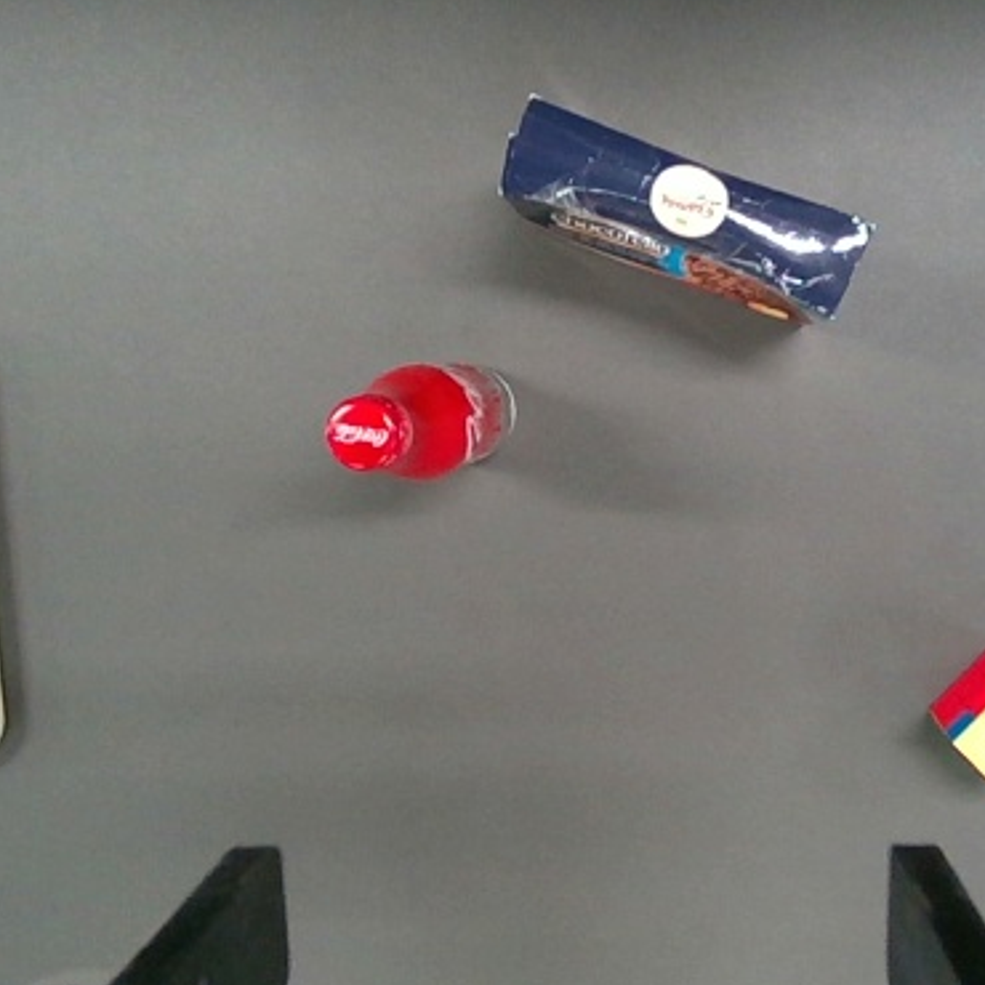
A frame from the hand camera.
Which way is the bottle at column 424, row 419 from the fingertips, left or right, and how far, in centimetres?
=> Approximately 8.0 cm left.
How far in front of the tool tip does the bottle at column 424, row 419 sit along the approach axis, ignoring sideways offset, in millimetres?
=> Something like 272 mm.
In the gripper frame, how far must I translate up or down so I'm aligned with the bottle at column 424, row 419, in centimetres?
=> It's 5.7 cm up.
